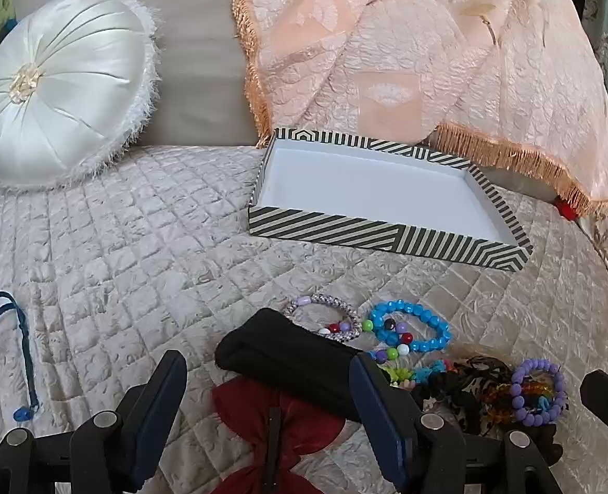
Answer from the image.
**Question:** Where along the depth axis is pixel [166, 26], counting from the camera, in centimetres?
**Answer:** 42.2

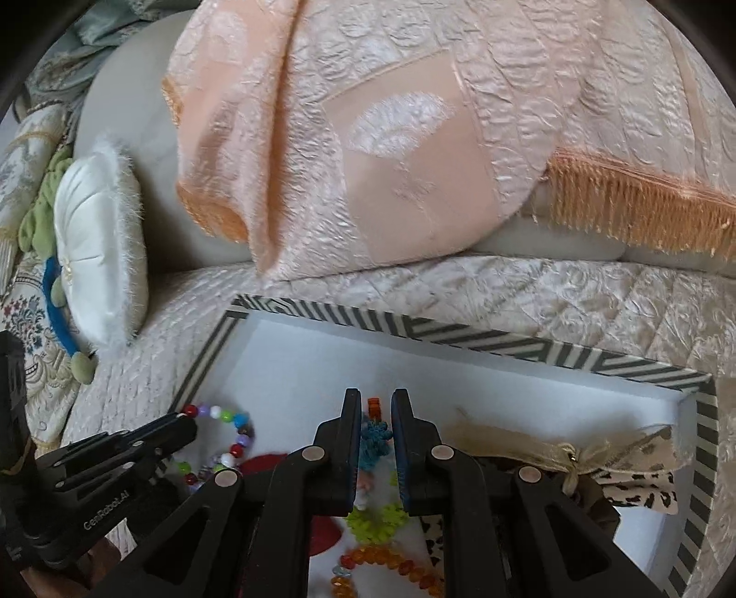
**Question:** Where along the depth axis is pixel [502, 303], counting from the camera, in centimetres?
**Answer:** 17.8

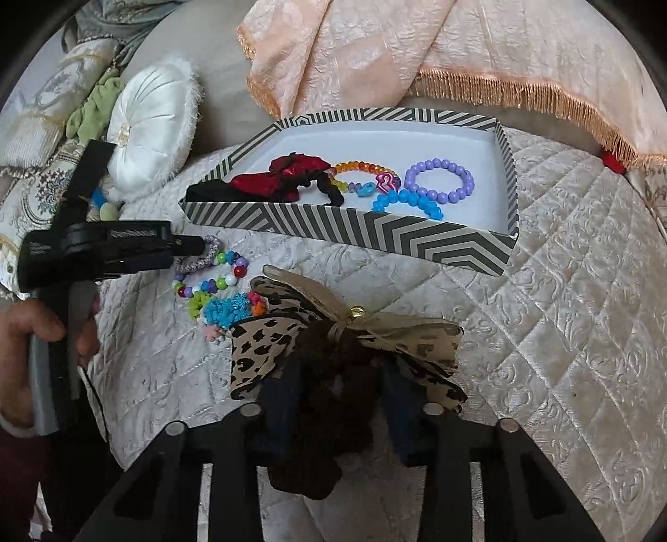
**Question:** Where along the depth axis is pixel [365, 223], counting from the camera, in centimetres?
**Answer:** 15.6

